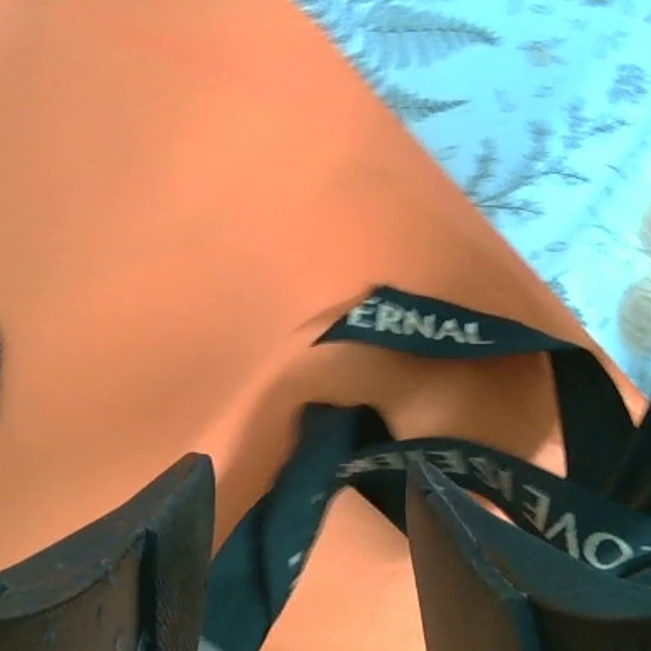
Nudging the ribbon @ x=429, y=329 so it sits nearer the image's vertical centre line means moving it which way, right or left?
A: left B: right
A
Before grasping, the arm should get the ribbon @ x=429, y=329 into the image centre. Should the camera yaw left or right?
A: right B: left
A
